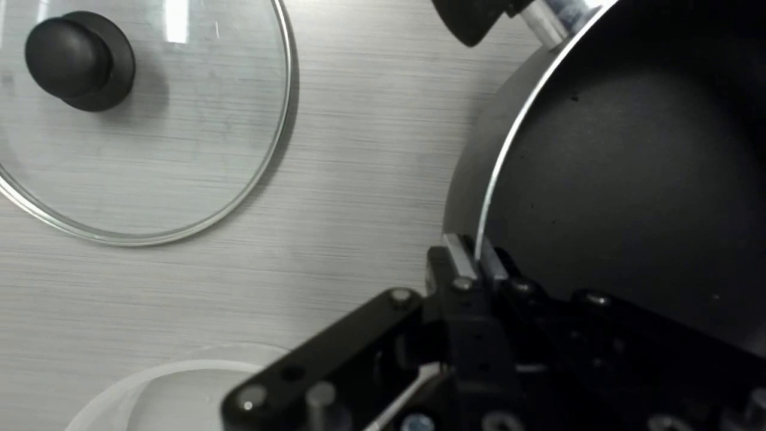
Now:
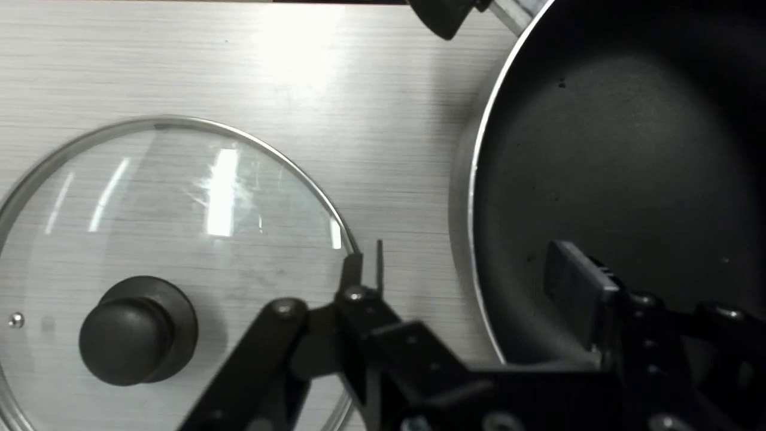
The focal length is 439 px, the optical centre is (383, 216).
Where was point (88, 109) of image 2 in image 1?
out of view
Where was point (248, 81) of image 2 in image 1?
out of view
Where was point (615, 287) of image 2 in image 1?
on the gripper
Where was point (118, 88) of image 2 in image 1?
out of view
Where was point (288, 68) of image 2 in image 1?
out of view
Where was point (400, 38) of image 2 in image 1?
out of view
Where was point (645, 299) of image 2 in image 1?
on the gripper
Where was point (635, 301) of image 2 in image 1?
on the gripper
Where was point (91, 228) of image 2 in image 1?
out of view
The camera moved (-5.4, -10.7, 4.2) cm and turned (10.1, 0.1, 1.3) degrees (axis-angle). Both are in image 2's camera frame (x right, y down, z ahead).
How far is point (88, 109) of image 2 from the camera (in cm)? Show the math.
Same point in image 1: out of view, so can't triangulate
Depth by eye ≈ 27.8 cm
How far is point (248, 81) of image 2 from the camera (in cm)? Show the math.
Same point in image 1: out of view, so can't triangulate
Depth by eye ≈ 27.2 cm
